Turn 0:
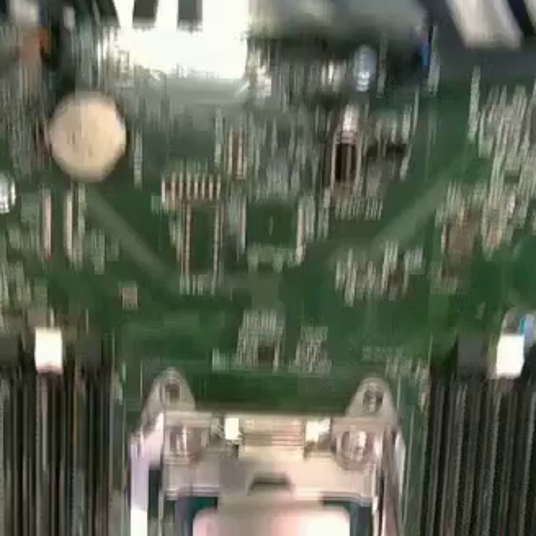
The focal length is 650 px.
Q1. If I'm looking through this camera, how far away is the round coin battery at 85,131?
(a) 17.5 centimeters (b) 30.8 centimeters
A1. a

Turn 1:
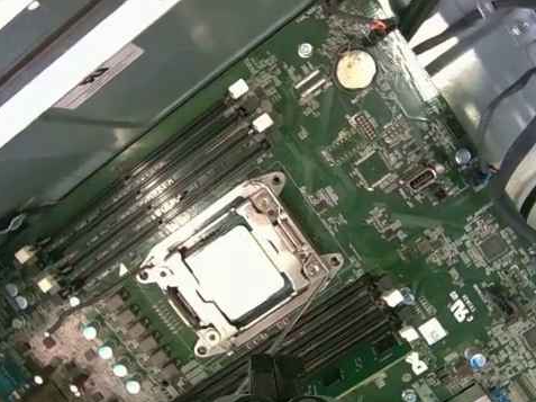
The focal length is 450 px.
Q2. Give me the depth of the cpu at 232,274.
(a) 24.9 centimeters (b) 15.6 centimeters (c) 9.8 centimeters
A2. a

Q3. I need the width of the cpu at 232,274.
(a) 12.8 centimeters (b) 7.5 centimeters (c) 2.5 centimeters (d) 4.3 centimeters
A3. d

